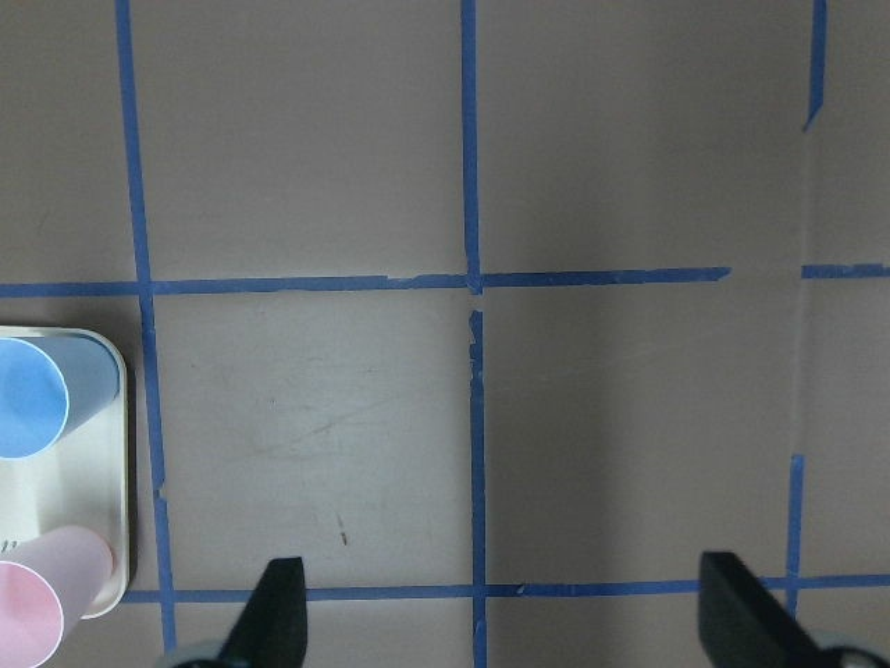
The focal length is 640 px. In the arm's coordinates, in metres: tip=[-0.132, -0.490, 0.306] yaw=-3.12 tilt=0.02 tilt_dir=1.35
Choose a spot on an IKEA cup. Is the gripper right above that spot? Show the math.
IKEA cup: pixel (53, 404)
Where the gripper would land: (467, 361)
Gap right in the image ≈ -0.301 m
Gap up in the image ≈ -0.025 m
Image right, in the arm's axes = (cos(yaw), sin(yaw)) = (cos(-3.12), sin(-3.12)) = (-1.000, -0.022)
Image up, in the arm's axes = (-sin(yaw), cos(yaw)) = (0.022, -1.000)
Move = gap right · image right + gap up · image up = -0.301 · (-1.000, -0.022) + (-0.025) · (0.022, -1.000) = (0.300, 0.032) m
Goal = tip + move = (-0.132, -0.490) + (0.300, 0.032) = (0.168, -0.458) m
Distance to move = √(0.300² + 0.032²) = 0.302 m
Lined up (within 0.02 m)? 0.302 ≥ 0.02, so no
